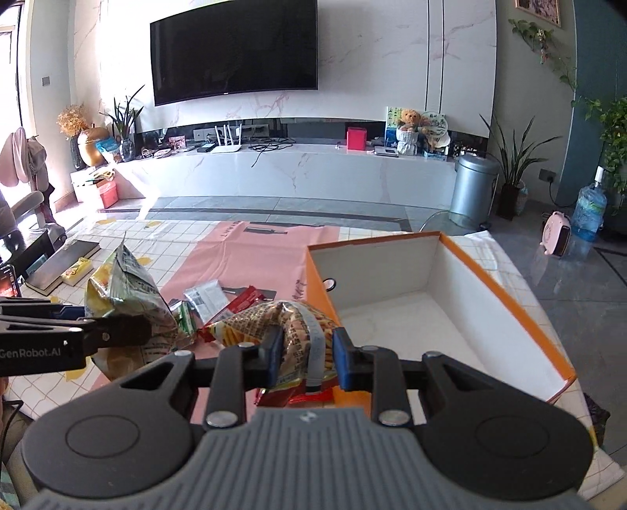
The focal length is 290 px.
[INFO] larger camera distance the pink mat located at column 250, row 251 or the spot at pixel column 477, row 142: the spot at pixel column 477, row 142
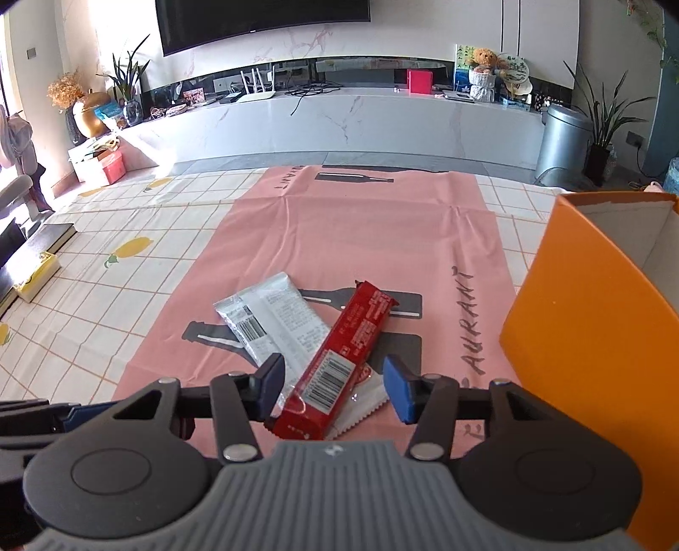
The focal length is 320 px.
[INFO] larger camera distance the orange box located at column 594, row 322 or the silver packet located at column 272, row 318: the silver packet
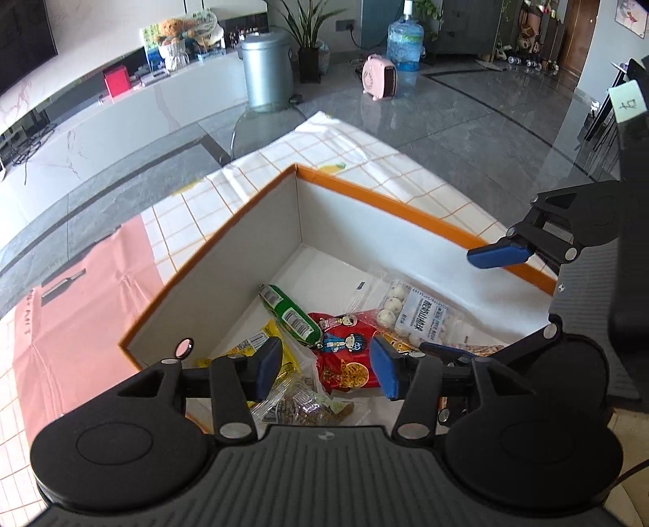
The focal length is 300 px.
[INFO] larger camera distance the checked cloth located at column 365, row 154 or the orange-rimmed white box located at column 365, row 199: the checked cloth
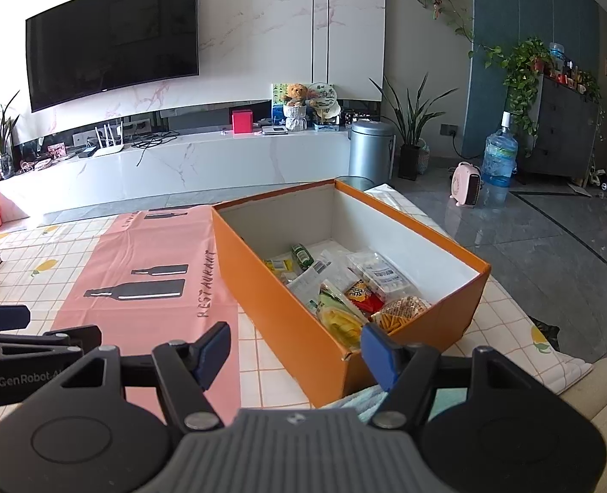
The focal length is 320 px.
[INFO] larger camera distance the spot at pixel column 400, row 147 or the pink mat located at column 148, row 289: the spot at pixel column 400, row 147
